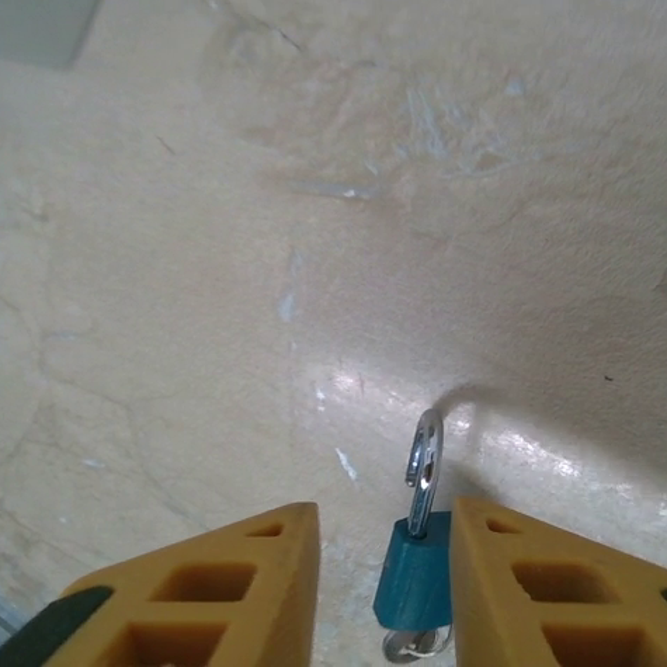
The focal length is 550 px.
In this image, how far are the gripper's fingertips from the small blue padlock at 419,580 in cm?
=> 3.2
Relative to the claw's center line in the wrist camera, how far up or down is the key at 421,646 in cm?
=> 6.2 down
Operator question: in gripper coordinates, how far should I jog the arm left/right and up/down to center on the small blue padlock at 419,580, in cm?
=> 0.7 to the right, 2.9 down
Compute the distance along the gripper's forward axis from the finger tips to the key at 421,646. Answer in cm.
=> 1.9
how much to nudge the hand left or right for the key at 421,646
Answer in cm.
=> 0.9 to the right
